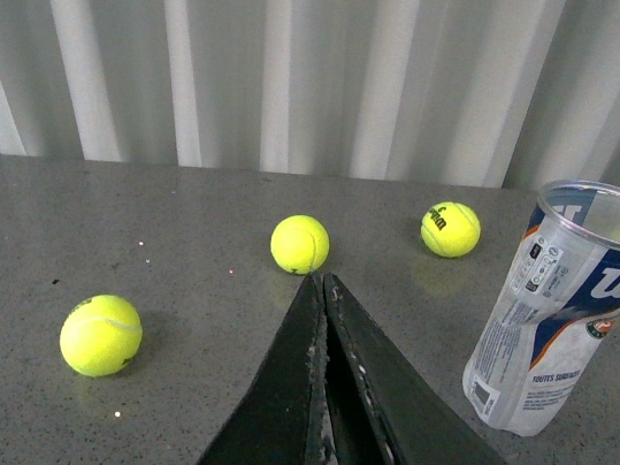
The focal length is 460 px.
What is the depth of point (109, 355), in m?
0.378
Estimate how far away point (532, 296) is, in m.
0.300
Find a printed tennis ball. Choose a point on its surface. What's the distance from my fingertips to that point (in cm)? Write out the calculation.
Where the fingertips would meet: pixel (312, 292), depth: about 10.2 cm
Printed tennis ball: pixel (102, 329), depth: about 37.7 cm
Forward = object depth - fingertip depth = 37.7 - 10.2 = 27.5 cm
Right of the fingertips: about -14.8 cm
Down from the fingertips: about 8.9 cm
Straight-line distance = sqrt(forward^2 + right^2 + down^2) = sqrt(27.5^2 + (-14.8)^2 + 8.9^2) = 32.5 cm
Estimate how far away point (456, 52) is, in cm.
65.0
